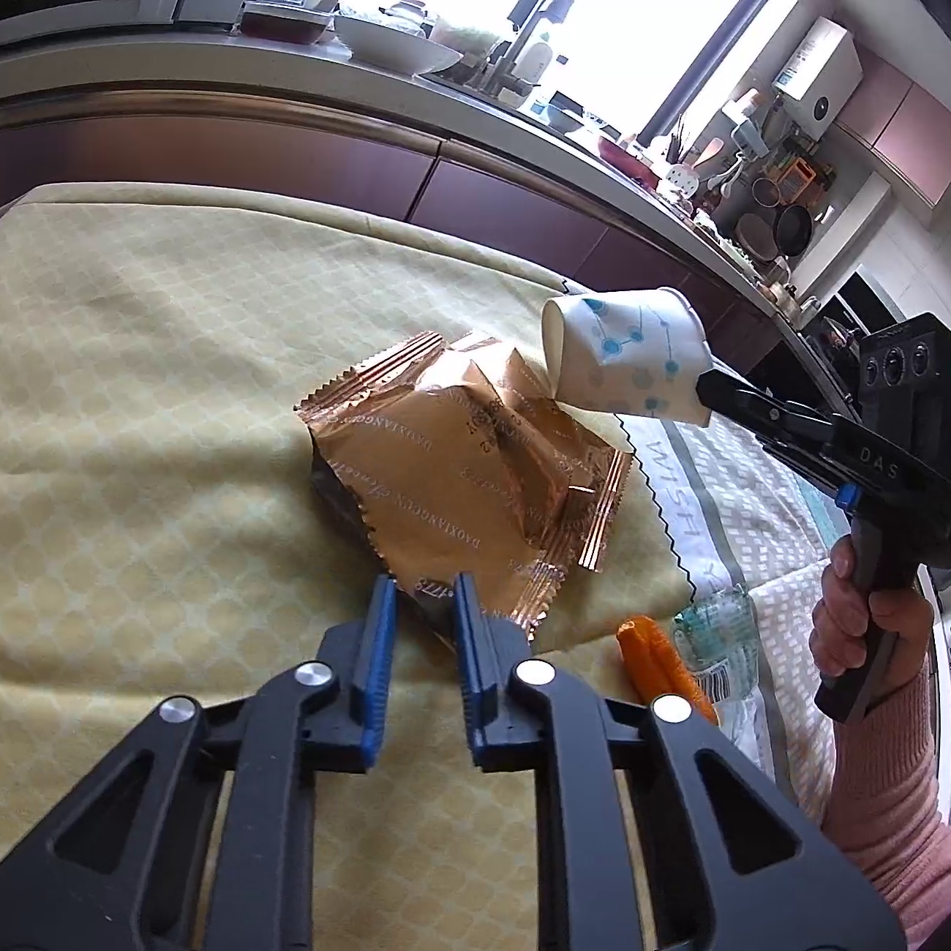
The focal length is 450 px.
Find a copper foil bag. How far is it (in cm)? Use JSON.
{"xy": [446, 453], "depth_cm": 14.1}
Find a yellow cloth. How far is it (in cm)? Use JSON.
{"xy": [80, 523], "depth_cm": 9.7}
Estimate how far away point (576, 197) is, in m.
0.53
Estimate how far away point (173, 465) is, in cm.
12.0
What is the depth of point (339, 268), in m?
0.21
